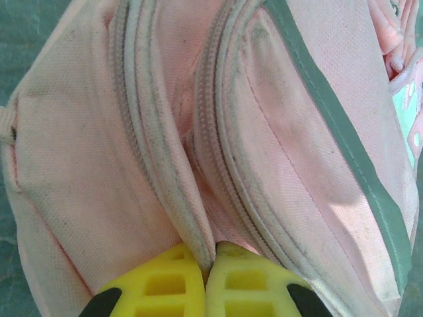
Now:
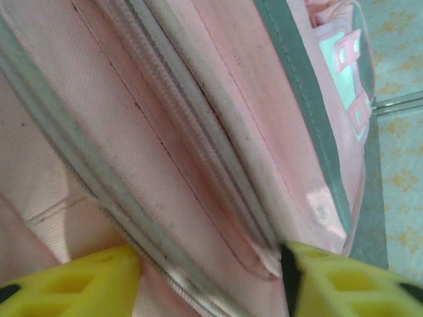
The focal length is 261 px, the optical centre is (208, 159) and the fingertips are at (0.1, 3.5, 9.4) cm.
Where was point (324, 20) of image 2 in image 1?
[399, 66]
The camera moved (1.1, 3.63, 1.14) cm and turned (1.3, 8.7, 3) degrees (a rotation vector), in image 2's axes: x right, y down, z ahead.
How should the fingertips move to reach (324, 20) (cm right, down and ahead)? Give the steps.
In image 1: (399, 66)
Lens distortion: small
Corrected for the turn = (399, 66) rotated by (-1.3, -8.7, -3) degrees = (338, 73)
Shift in y = 73 - 20 = 53 px
Pixels from centre = 73 - 159 = -86 px
Depth = (focal length * move down - pixels from centre * move ahead) / shift = (261 * 3.63 - (-86) * 1.14) / 53 = (947.43 - (-98.04)) / 53 = 1045.47 / 53 = 19.7 cm
Right of the camera: about 8.8 cm
Down from the camera: about -10.7 cm
Offset = (right, down, depth) - fingertips = (8.8, -10.7, 19.7) - (0.1, 3.5, 9.4) = (8.7, -14.2, 10.3) cm
Between the fingers? no
